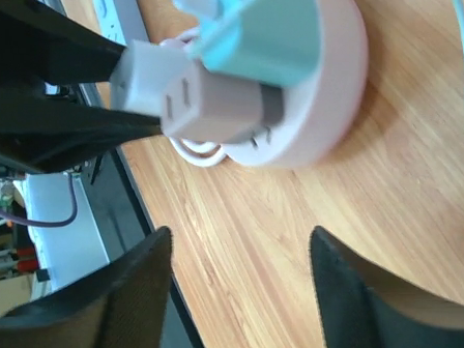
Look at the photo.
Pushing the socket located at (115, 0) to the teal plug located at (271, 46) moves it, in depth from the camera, closer
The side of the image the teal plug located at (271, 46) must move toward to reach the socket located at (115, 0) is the left.
